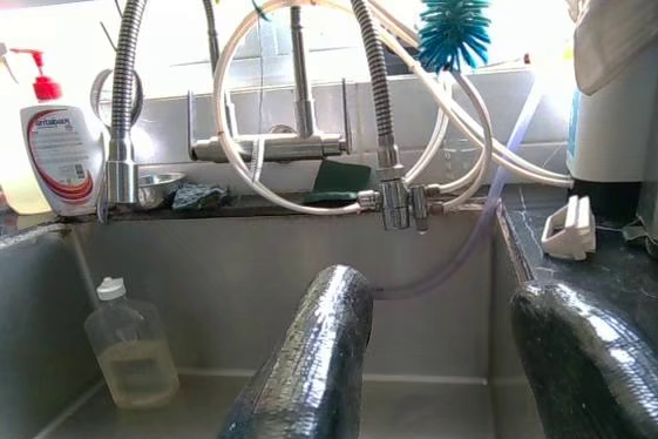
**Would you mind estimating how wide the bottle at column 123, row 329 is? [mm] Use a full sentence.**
Width-wise, the bottle at column 123, row 329 comes in at 81mm.

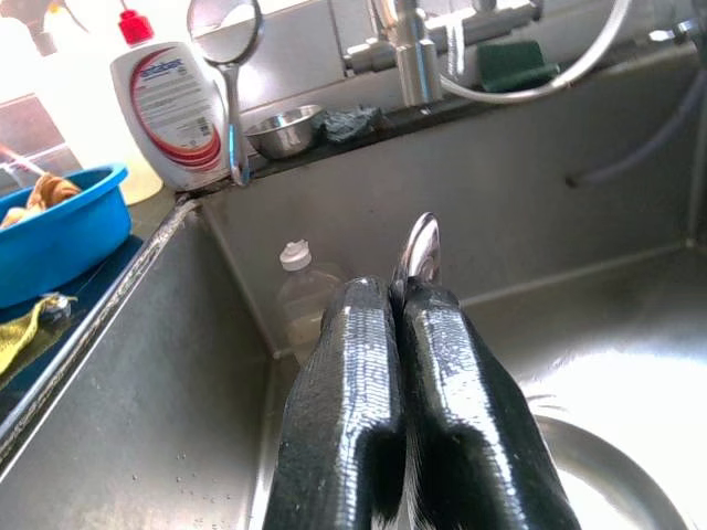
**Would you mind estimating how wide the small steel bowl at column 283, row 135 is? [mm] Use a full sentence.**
Width-wise, the small steel bowl at column 283, row 135 comes in at 71mm.

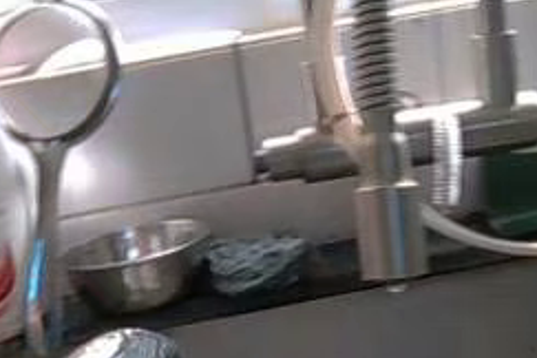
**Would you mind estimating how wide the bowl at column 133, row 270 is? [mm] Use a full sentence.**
Width-wise, the bowl at column 133, row 270 comes in at 70mm.

